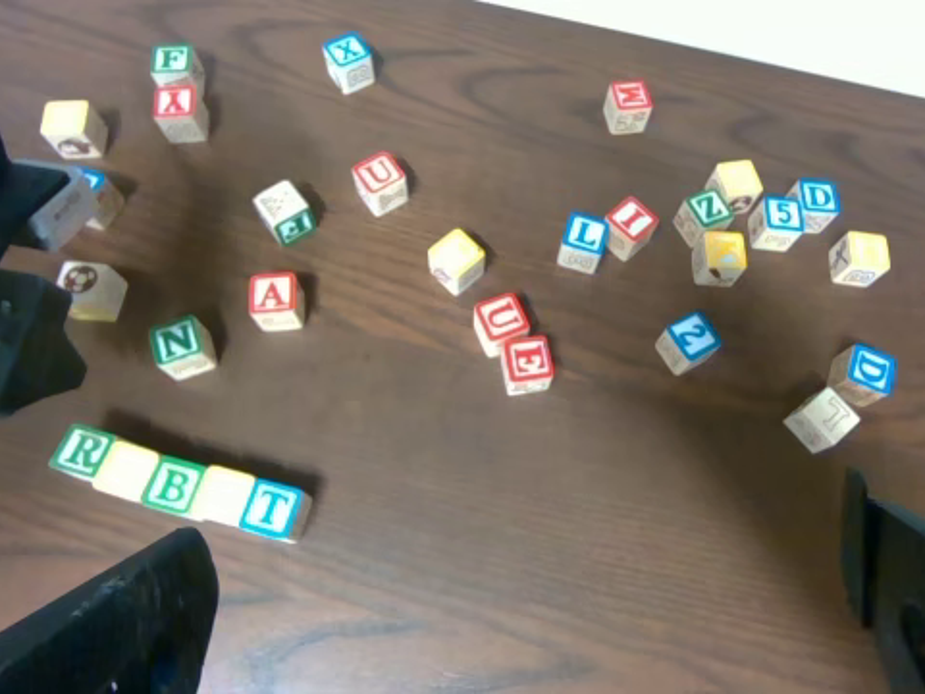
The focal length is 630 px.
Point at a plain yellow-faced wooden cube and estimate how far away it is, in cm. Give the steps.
Position in the image: (457, 257)
Edges: (438, 242), (475, 279)
Span in pixels = √((475 - 438)² + (279 - 242)²) = 52 px
True span ≈ 3.7 cm
Distance from the camera = focal length × true span / span in pixels = 630 × 3.7 / 52 = 44.8 cm
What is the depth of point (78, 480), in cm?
39.8
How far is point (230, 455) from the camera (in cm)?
41.1
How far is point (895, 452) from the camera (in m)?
0.449
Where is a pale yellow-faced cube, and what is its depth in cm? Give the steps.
Position in the image: (860, 251)
Edges: (859, 232), (859, 286)
Span in pixels = 286 - 232 = 54 px
True span ≈ 4.2 cm
Distance from the camera = focal length × true span / span in pixels = 630 × 4.2 / 54 = 49.0 cm
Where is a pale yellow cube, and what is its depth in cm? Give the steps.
Position in the image: (124, 475)
Edges: (114, 494), (138, 446)
Span in pixels = √((138 - 114)² + (494 - 446)²) = 54 px
True span ≈ 3.0 cm
Distance from the camera = focal length × true span / span in pixels = 630 × 3.0 / 54 = 35.0 cm
